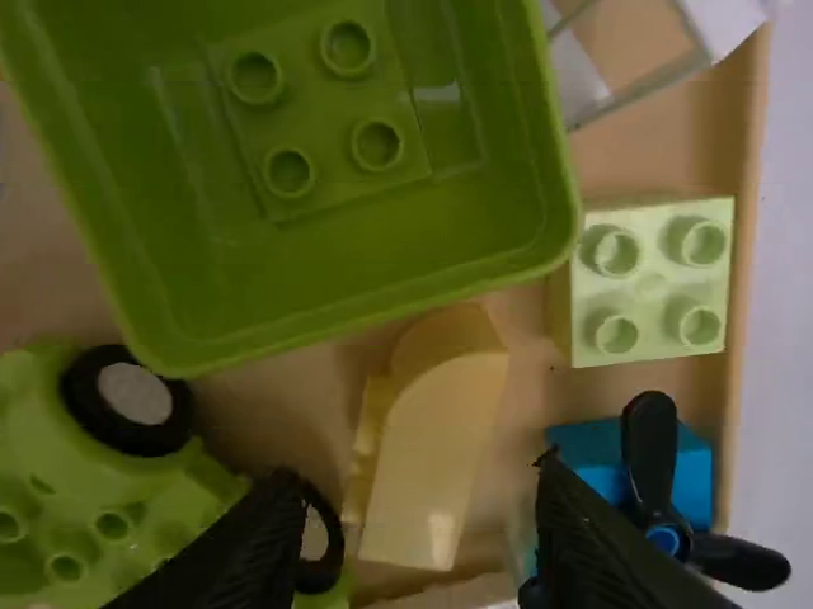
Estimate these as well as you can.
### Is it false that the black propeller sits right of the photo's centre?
no

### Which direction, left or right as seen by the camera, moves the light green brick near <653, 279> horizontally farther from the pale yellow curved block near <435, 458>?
right

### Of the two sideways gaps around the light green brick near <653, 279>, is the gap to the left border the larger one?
yes

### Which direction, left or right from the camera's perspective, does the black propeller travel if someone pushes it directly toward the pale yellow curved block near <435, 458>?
left

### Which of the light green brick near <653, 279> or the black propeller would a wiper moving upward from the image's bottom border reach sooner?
the black propeller

